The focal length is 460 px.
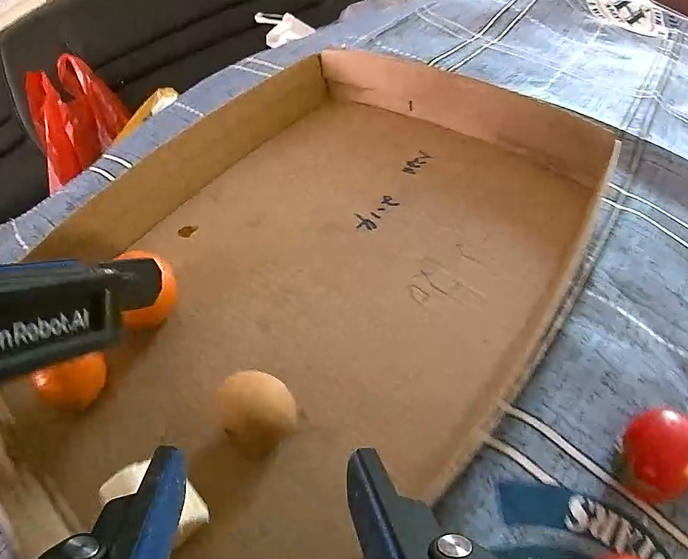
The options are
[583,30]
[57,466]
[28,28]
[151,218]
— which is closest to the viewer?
[57,466]

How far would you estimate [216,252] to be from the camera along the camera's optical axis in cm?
22.4

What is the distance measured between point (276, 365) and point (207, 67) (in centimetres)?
101.0

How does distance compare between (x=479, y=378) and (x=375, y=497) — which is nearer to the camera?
(x=375, y=497)

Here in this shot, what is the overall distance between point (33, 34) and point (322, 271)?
1.100 meters

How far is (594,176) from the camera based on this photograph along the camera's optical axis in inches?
8.71

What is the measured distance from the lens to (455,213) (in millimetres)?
222

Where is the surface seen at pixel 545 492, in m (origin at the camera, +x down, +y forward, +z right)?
(0.069, 0.136, 0.072)

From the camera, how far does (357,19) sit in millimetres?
414

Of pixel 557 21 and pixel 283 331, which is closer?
pixel 283 331

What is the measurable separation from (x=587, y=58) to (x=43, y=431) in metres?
0.480

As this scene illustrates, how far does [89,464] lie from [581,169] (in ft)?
0.915

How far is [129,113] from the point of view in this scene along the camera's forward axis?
0.927 m

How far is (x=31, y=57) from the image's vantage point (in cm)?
82.0

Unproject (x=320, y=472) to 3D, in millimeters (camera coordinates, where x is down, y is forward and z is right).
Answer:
(65, 147, -7)

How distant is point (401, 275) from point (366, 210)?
0.046m

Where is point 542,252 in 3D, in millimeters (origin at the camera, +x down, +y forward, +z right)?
(-15, 201, 92)

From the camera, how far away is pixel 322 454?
0.151m

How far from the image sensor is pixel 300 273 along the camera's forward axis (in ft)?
0.679

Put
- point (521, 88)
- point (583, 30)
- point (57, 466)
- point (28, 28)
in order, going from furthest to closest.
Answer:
point (28, 28), point (583, 30), point (521, 88), point (57, 466)

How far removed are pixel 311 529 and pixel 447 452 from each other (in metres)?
0.052

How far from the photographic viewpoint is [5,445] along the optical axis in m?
0.147

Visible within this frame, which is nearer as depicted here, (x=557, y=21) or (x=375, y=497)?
(x=375, y=497)
